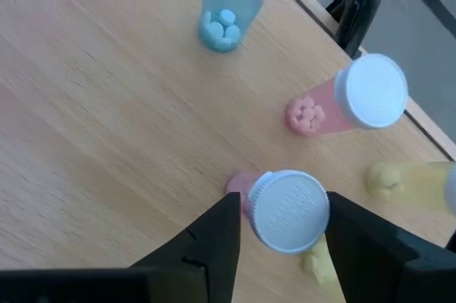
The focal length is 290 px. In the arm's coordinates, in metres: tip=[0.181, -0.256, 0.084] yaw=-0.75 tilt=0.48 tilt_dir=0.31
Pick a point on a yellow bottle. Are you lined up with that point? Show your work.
Yellow bottle: pixel (441, 188)
Spot straight below the gripper: (288, 206)
Error right in the picture ≈ 0.065 m
Error up in the picture ≈ 0.006 m
Picture right, in the arm's axes = (cos(yaw), sin(yaw)) = (cos(-0.75), sin(-0.75)) = (0.732, -0.682)
Picture up, in the arm's axes = (-sin(yaw), cos(yaw)) = (0.682, 0.732)
Move = error right × picture right + error up × picture up = 0.065 × (0.732, -0.682) + 0.006 × (0.682, 0.732) = (0.052, -0.040) m
New position = tip + move = (0.181, -0.256) + (0.052, -0.040) = (0.233, -0.296) m
Length of the move = √(0.052² + (-0.040)²) = 0.066 m
Lined up (within 0.02 m)? 0.066 ≥ 0.02, so no
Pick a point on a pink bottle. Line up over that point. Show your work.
Pink bottle: pixel (284, 211)
Spot straight below the gripper: (288, 206)
Error right in the picture ≈ -0.008 m
Error up in the picture ≈ 0.001 m
Picture right, in the arm's axes = (cos(yaw), sin(yaw)) = (cos(-0.75), sin(-0.75)) = (0.732, -0.682)
Picture up, in the arm's axes = (-sin(yaw), cos(yaw)) = (0.682, 0.732)
Move = error right × picture right + error up × picture up = -0.008 × (0.732, -0.682) + 0.001 × (0.682, 0.732) = (-0.005, 0.006) m
New position = tip + move = (0.181, -0.256) + (-0.005, 0.006) = (0.176, -0.250) m
Length of the move = √((-0.005)² + 0.006²) = 0.008 m
Lined up to begin with (within 0.02 m)? 0.008 < 0.02, so yes
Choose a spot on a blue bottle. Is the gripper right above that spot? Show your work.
Blue bottle: pixel (223, 21)
Spot straight below the gripper: (288, 206)
Error right in the picture ≈ -0.022 m
Error up in the picture ≈ 0.086 m
Picture right, in the arm's axes = (cos(yaw), sin(yaw)) = (cos(-0.75), sin(-0.75)) = (0.732, -0.682)
Picture up, in the arm's axes = (-sin(yaw), cos(yaw)) = (0.682, 0.732)
Move = error right × picture right + error up × picture up = -0.022 × (0.732, -0.682) + 0.086 × (0.682, 0.732) = (0.043, 0.078) m
New position = tip + move = (0.181, -0.256) + (0.043, 0.078) = (0.224, -0.178) m
Length of the move = √(0.043² + 0.078²) = 0.089 m
Lined up (within 0.02 m)? 0.089 ≥ 0.02, so no
